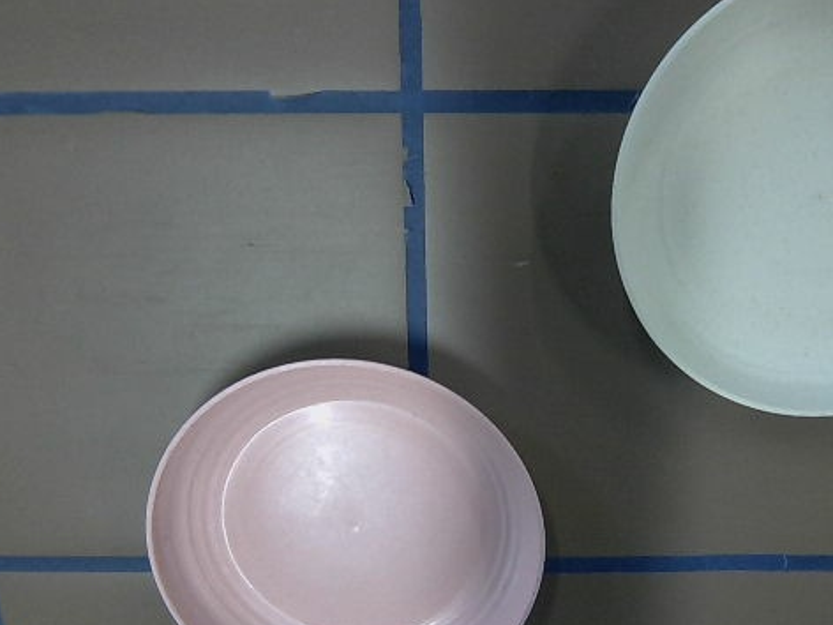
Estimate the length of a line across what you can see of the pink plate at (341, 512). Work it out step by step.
Physical span ~ 20.7 cm
Edges: (162, 461), (530, 606)
Span in the image = sqrt((530 - 162)**2 + (606 - 461)**2) = 396 px
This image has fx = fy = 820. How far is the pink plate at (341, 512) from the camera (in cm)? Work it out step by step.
Distance = focal length * physical span / span in the image = 820 * 20.7 / 396 = 42.9 cm
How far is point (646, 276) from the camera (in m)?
0.385
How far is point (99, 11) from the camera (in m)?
0.363
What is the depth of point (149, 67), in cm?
37.1
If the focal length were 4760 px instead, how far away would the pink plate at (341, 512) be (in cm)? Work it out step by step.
Distance = focal length * physical span / span in the image = 4760 * 20.7 / 396 = 248.8 cm
